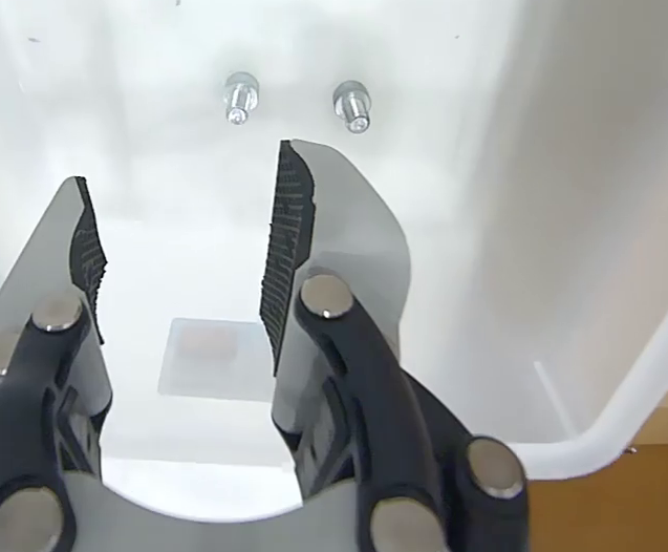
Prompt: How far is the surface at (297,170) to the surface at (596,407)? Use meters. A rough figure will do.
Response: 0.10

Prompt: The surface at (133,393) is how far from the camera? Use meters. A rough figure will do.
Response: 0.16

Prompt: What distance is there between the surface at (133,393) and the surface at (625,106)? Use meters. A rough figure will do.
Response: 0.16

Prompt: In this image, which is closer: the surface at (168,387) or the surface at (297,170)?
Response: surface at (297,170)

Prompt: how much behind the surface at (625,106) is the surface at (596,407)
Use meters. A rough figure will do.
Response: 0.02

